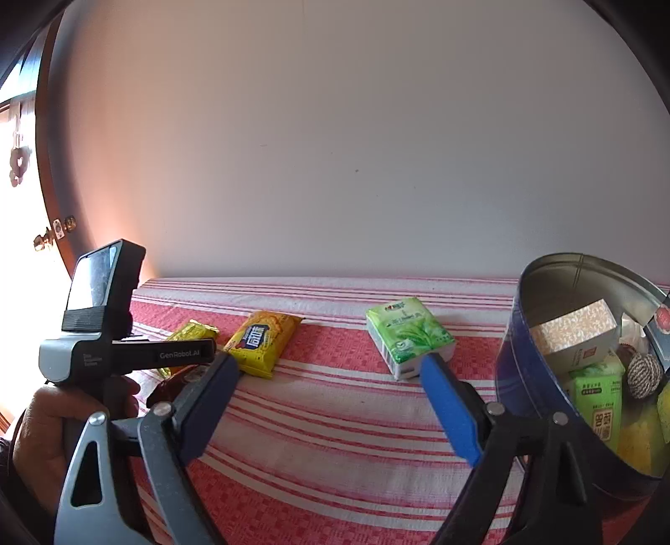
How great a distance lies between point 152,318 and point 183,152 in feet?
0.890

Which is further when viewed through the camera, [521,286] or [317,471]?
[521,286]

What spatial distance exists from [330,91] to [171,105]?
273 millimetres

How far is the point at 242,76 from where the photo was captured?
0.800ft

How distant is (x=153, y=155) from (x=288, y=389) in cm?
45.5

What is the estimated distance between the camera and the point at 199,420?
7.0 centimetres

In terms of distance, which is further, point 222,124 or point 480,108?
point 222,124

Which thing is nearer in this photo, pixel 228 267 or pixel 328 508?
pixel 328 508

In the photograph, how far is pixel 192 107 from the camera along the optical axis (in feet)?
0.921

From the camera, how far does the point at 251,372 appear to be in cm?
21.9

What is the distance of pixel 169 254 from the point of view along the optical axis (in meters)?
0.459

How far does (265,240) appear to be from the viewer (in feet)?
1.231

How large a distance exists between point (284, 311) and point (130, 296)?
7.20 inches

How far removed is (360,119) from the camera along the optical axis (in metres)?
0.248

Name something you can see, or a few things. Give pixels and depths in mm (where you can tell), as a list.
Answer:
- green tissue pack (408, 333): 198 mm
- round blue tin (519, 377): 122 mm
- brass knob (49, 237)

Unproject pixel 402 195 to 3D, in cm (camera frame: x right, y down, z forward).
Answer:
(8.8, -10.8, 28.4)

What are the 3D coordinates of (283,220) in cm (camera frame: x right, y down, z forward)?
(-6.3, -9.2, 35.0)

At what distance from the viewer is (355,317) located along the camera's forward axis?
0.275m
